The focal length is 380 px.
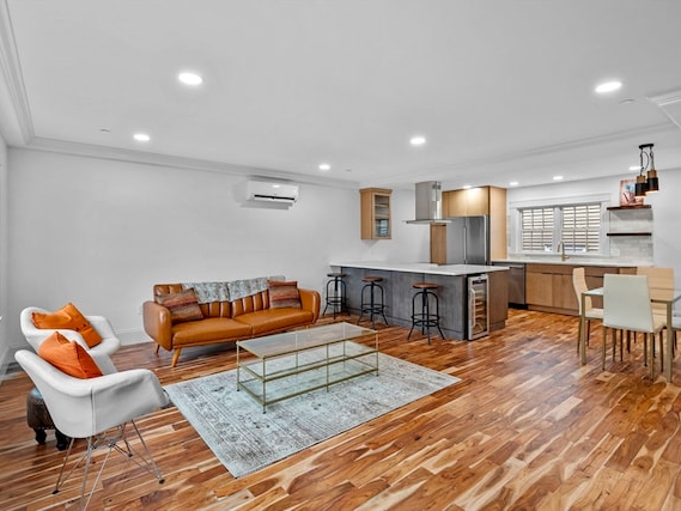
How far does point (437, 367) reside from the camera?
13.2 ft

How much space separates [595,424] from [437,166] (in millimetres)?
3977

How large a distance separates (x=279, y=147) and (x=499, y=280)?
3.68 m

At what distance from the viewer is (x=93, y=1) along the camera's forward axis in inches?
72.1

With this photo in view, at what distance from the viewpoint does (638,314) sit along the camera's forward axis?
3.70 metres

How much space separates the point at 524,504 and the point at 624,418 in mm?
1489

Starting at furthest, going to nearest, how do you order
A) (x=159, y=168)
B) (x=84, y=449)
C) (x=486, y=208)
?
(x=486, y=208) → (x=159, y=168) → (x=84, y=449)

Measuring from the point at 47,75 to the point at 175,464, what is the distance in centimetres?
274

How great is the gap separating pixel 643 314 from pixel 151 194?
5.74m

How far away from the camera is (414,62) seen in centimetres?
246

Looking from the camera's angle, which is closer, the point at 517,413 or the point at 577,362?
the point at 517,413

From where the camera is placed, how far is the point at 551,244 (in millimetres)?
7490

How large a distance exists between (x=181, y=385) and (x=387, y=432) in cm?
202

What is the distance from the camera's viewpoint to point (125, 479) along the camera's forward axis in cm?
219

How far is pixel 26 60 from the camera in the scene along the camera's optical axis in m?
2.43

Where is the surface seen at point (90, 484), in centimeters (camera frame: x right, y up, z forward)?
(-140, -128, 215)

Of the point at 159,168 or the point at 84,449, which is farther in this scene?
the point at 159,168

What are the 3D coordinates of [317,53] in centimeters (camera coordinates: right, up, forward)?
(-14, 123, 234)

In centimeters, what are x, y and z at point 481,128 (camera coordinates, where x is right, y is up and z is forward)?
(143, 129, 389)

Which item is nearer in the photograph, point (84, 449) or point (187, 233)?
point (84, 449)

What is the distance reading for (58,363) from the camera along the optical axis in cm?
203

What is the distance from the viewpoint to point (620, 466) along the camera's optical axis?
2.26 meters

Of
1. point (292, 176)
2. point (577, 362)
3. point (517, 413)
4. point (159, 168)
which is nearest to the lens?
point (517, 413)
